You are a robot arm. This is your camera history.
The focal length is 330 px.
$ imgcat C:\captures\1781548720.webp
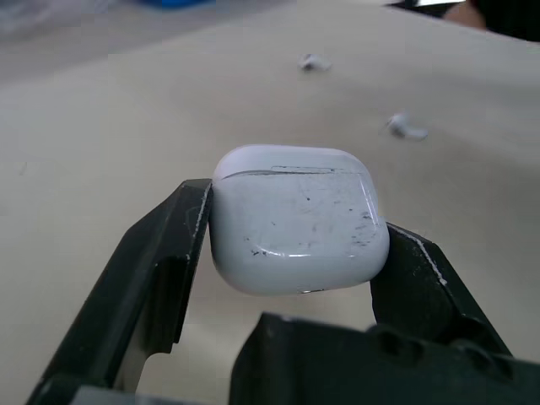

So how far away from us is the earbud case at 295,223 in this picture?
8 cm
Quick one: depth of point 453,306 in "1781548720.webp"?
7 cm
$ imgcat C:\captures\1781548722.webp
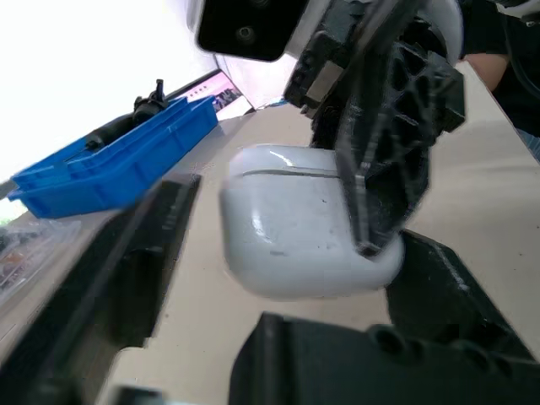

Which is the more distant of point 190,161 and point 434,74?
point 190,161
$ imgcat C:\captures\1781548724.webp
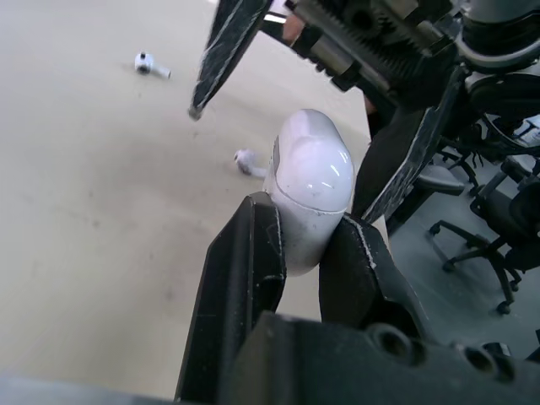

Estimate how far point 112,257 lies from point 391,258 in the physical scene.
12 cm
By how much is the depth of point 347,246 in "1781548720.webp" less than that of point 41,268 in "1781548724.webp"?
5 cm
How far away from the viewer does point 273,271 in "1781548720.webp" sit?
8 cm
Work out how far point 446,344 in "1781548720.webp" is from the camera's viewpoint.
7 cm
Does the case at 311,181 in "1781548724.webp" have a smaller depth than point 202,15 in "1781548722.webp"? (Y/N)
Y
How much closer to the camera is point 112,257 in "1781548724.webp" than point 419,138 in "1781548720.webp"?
11 cm
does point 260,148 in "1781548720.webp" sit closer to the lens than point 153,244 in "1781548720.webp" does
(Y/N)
N
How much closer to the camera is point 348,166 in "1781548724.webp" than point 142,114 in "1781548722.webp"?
47 cm
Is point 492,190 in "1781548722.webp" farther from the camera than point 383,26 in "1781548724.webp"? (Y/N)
Y
